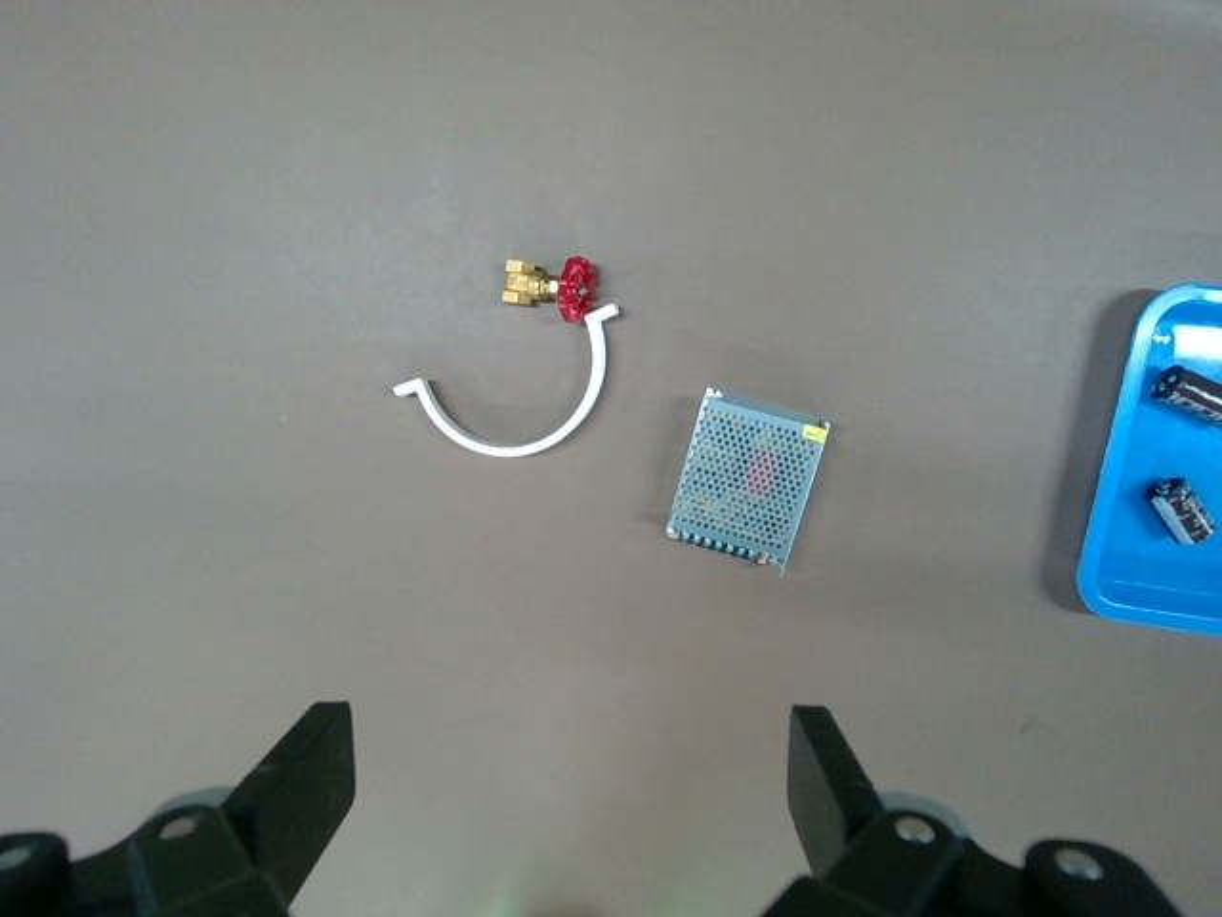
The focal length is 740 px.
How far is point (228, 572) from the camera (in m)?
0.681
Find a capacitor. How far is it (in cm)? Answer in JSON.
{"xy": [1177, 505], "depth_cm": 57.0}
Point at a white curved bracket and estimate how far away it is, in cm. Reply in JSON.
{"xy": [417, 386], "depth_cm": 62.6}
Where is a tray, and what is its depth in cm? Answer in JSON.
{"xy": [1138, 577], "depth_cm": 60.5}
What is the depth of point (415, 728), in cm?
68.9
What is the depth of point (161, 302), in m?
0.647
